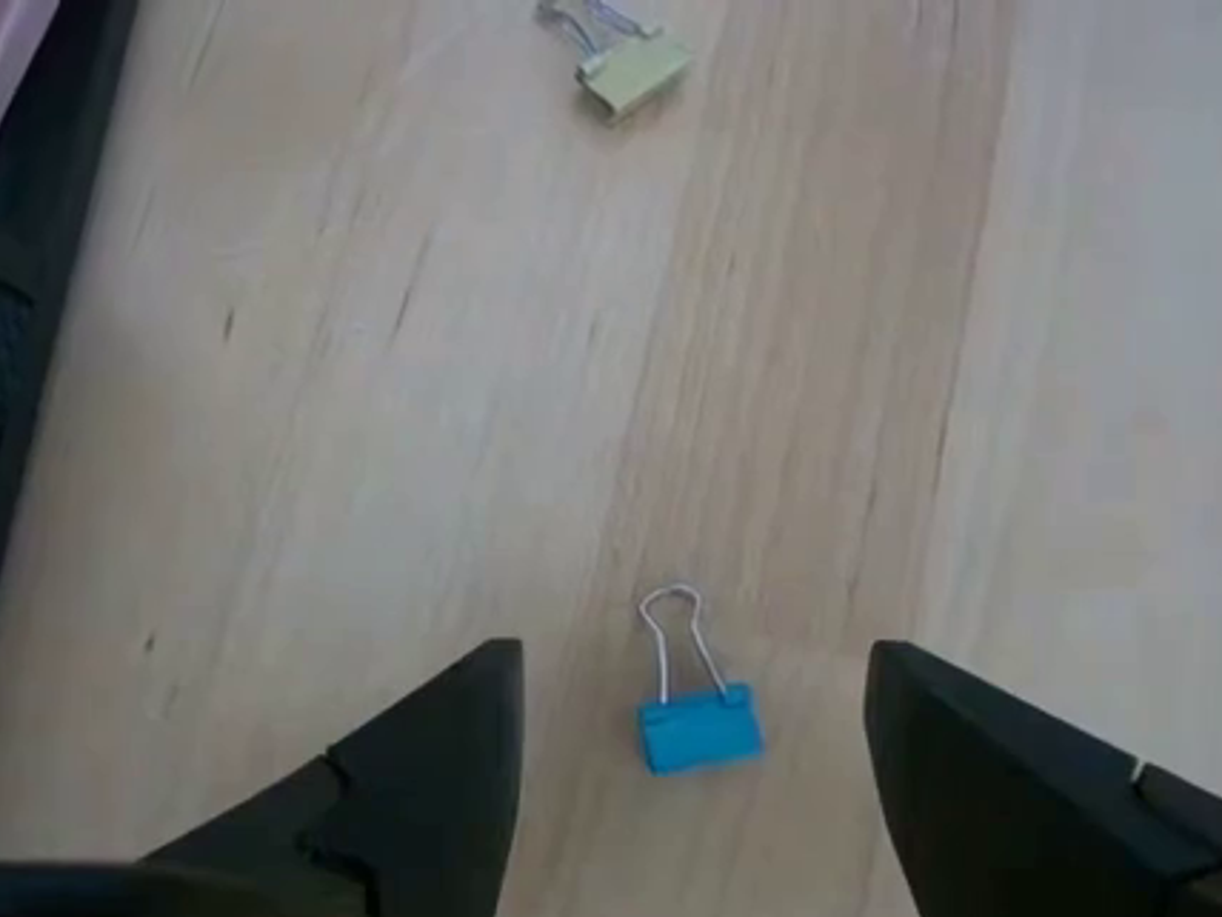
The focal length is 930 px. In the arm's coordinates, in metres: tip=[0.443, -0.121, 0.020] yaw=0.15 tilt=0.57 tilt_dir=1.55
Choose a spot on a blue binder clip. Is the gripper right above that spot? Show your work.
Blue binder clip: at (698, 724)
Going straight down, the gripper lands at: (637, 692)
Error right in the picture ≈ 0.008 m
Error up in the picture ≈ -0.004 m
Picture right, in the arm's axes = (cos(yaw), sin(yaw)) = (cos(0.15), sin(0.15)) = (0.989, 0.149)
Picture up, in the arm's axes = (-sin(yaw), cos(yaw)) = (-0.149, 0.989)
Move = error right * picture right + error up * picture up = 0.008 * (0.989, 0.149) + (-0.004) * (-0.149, 0.989) = (0.009, -0.003) m
New position = tip + move = (0.443, -0.121) + (0.009, -0.003) = (0.452, -0.124) m
Length of the move = sqrt(0.009^2 + (-0.003)^2) = 0.009 m
Lined up (within 0.02 m)? 0.009 < 0.02, so yes
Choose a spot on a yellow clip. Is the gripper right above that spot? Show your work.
Yellow clip: at (632, 67)
Going straight down, the gripper lands at: (637, 692)
Error right in the picture ≈ 0.000 m
Error up in the picture ≈ 0.098 m
Picture right, in the arm's axes = (cos(yaw), sin(yaw)) = (cos(0.15), sin(0.15)) = (0.989, 0.149)
Picture up, in the arm's axes = (-sin(yaw), cos(yaw)) = (-0.149, 0.989)
Move = error right * picture right + error up * picture up = 0.000 * (0.989, 0.149) + 0.098 * (-0.149, 0.989) = (-0.015, 0.097) m
New position = tip + move = (0.443, -0.121) + (-0.015, 0.097) = (0.428, -0.024) m
Length of the move = sqrt((-0.015)^2 + 0.097^2) = 0.098 m
Lined up (within 0.02 m)? 0.098 >= 0.02, so no
